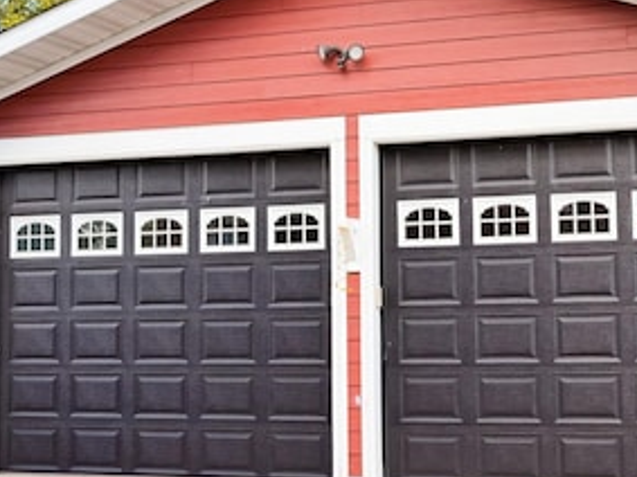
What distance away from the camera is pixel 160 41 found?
9331 mm

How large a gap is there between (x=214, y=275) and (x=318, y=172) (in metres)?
1.13

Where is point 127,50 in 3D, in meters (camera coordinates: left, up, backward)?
(1.47, 1.46, -9.43)

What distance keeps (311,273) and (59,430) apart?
8.10 ft

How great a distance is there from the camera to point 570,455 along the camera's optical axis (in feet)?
26.6

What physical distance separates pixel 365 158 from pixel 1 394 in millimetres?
3588

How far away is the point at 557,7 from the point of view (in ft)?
26.9

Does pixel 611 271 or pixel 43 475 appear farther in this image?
pixel 43 475

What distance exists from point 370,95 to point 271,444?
2.67 m

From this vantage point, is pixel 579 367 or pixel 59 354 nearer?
pixel 579 367

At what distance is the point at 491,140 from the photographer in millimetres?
8441

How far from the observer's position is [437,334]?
850 cm

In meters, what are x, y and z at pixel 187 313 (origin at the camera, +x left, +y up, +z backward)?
(0.98, -0.57, -9.25)

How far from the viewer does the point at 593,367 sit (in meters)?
8.06

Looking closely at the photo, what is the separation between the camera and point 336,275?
863cm

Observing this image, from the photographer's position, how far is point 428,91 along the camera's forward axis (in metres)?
8.52

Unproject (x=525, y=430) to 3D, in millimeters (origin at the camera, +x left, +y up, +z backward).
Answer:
(-1445, -1347, -8250)

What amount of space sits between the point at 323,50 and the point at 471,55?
1.10 metres

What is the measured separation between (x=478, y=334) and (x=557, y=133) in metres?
1.52

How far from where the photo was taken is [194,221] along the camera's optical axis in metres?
9.28
